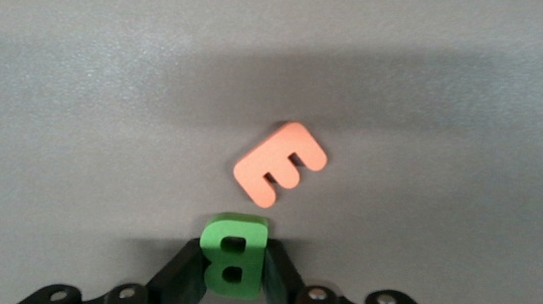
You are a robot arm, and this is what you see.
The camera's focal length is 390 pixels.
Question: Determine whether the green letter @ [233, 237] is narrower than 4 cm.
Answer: yes

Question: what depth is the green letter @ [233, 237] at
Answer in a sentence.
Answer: The camera sees the green letter @ [233, 237] at a depth of 15.5 cm.

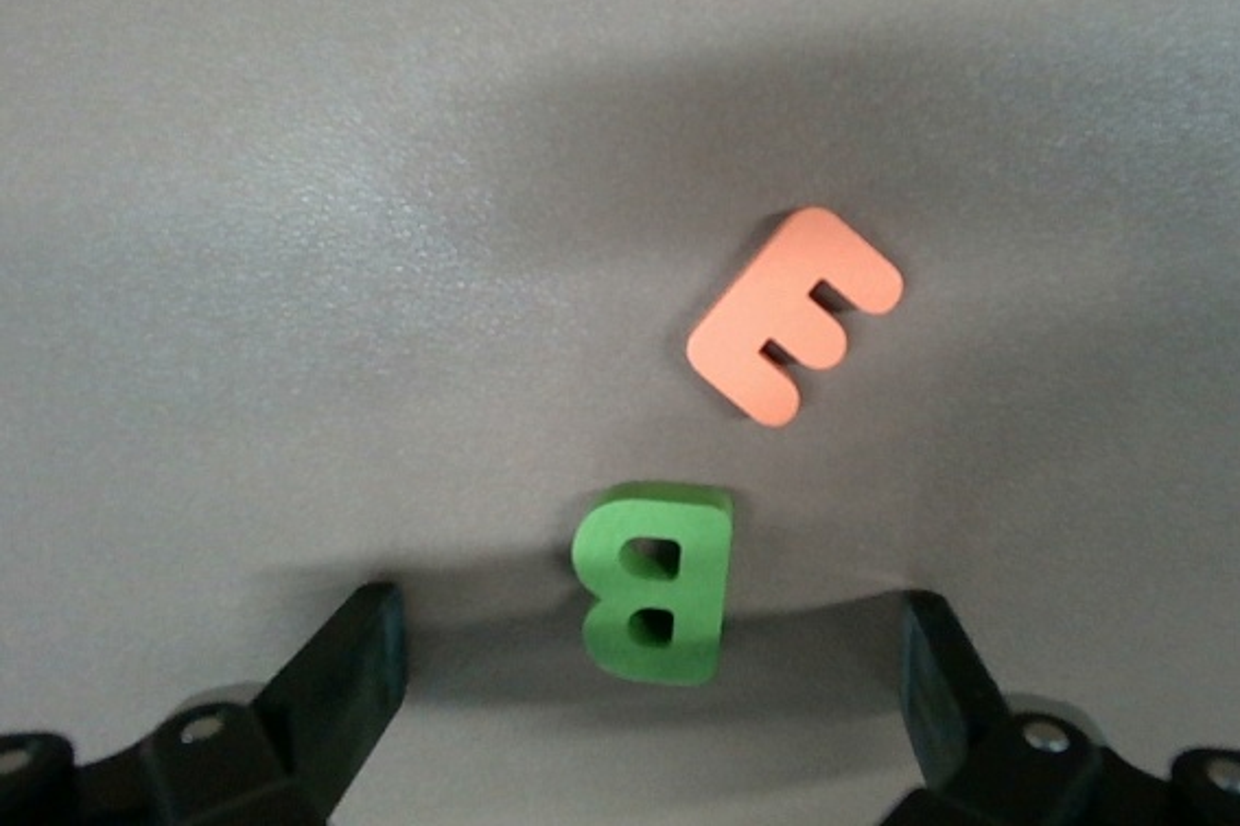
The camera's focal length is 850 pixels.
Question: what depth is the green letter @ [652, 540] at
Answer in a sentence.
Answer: The camera sees the green letter @ [652, 540] at a depth of 14.5 cm.

